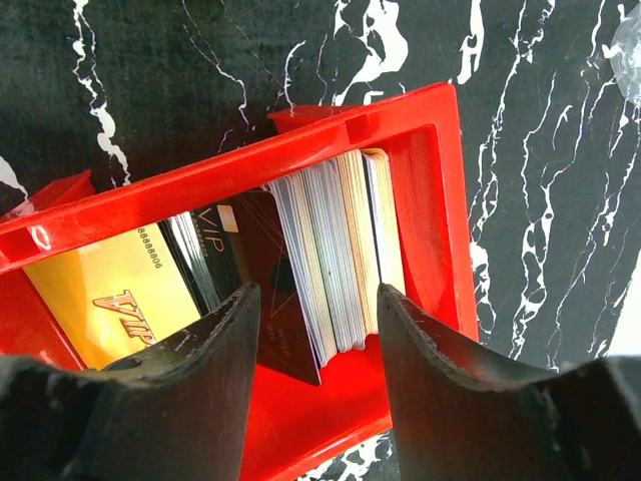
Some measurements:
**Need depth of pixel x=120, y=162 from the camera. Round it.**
Pixel x=120, y=162 is at a depth of 16 cm.

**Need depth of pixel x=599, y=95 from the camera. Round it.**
Pixel x=599, y=95 is at a depth of 25 cm.

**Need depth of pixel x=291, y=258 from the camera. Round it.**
Pixel x=291, y=258 is at a depth of 14 cm.

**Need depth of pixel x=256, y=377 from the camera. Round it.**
Pixel x=256, y=377 is at a depth of 18 cm.

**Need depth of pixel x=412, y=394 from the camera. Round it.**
Pixel x=412, y=394 is at a depth of 9 cm.

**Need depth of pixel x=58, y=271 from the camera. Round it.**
Pixel x=58, y=271 is at a depth of 15 cm.

